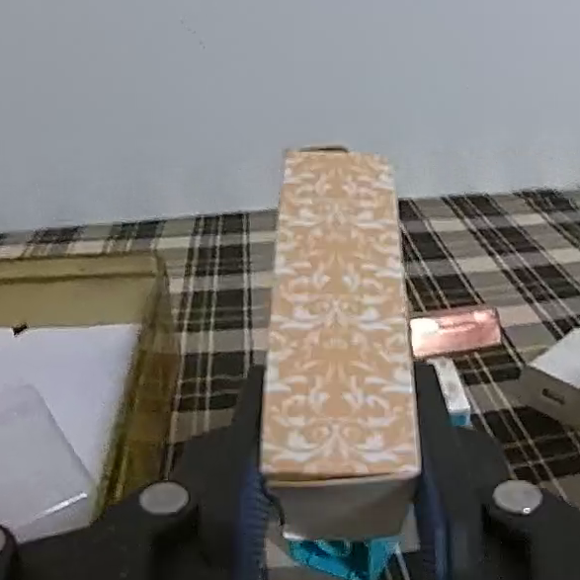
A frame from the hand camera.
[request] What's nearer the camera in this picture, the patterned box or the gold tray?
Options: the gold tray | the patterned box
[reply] the patterned box
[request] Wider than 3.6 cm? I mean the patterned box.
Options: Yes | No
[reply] No
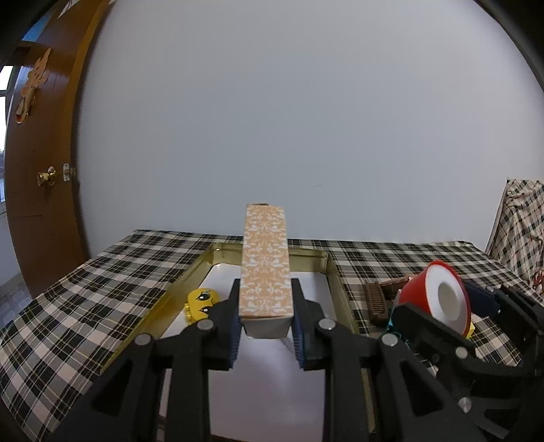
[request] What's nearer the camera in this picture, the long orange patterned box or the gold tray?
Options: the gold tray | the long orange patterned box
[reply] the long orange patterned box
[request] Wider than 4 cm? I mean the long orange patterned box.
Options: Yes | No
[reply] No
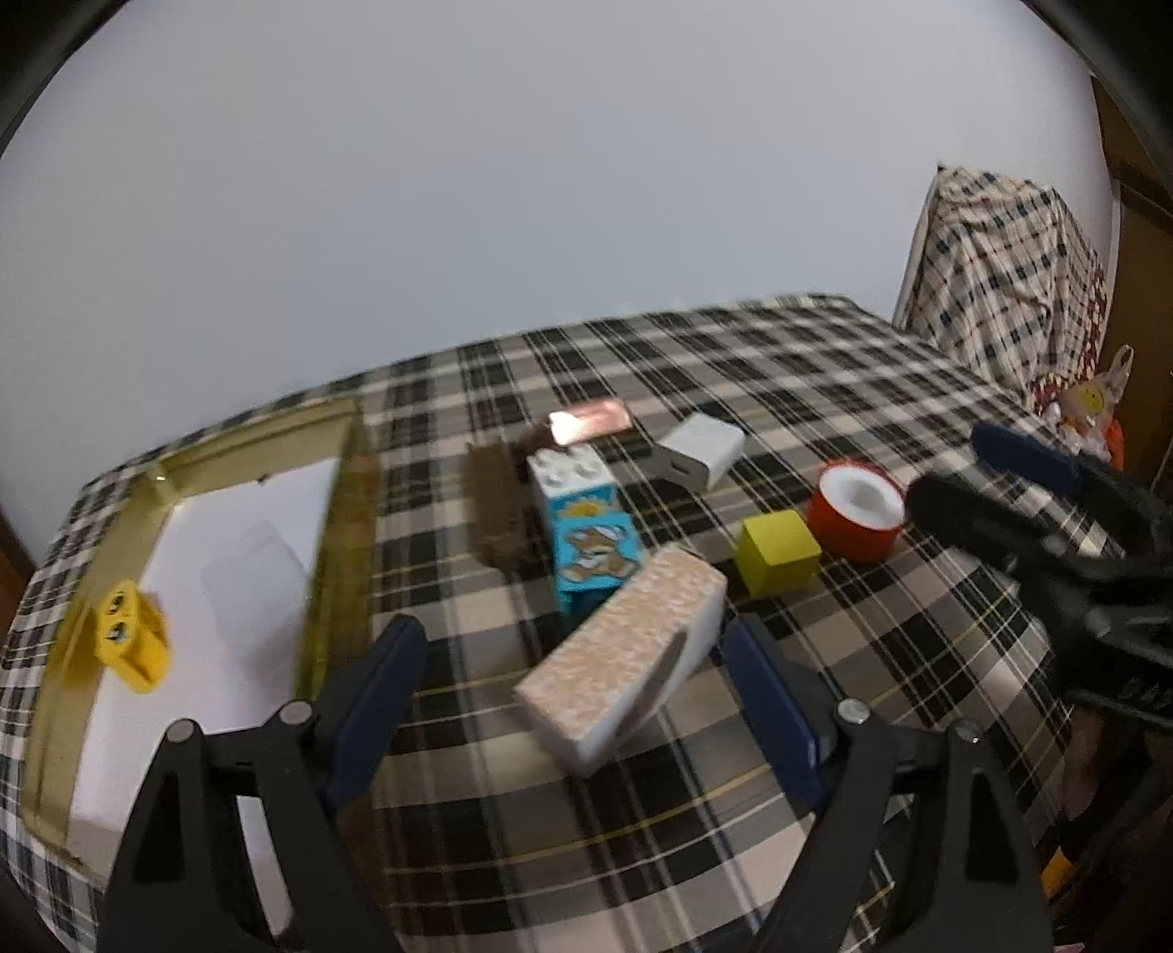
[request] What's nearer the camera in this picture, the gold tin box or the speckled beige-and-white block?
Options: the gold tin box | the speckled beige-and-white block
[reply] the speckled beige-and-white block
